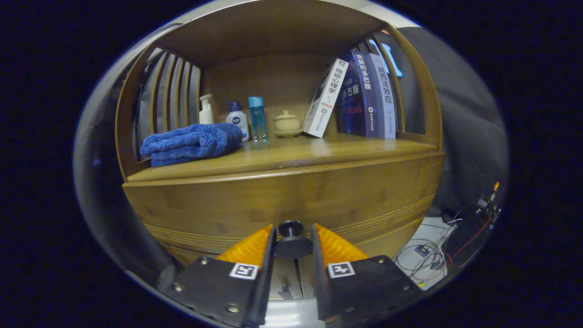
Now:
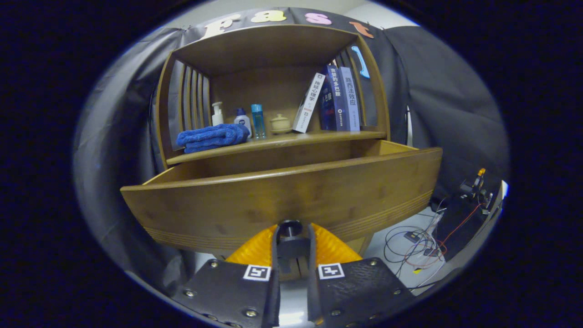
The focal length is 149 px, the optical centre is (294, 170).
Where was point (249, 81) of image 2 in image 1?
[249, 69]
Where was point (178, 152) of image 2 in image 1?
[143, 165]
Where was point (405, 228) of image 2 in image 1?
[417, 241]
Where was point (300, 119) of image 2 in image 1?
[316, 118]
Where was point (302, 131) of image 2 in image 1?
[318, 135]
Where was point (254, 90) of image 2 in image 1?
[256, 81]
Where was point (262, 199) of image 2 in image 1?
moved
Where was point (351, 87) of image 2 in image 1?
[386, 80]
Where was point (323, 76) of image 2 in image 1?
[346, 63]
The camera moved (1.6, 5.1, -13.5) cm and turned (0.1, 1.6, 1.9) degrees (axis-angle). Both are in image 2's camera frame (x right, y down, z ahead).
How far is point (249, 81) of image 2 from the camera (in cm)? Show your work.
Same point in image 1: (249, 69)
Lens distortion: too large to triangulate
Estimated depth ≈ 50.8 cm
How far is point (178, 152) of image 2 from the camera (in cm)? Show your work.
Same point in image 1: (143, 165)
Lens distortion: too large to triangulate
Estimated depth ≈ 30.0 cm
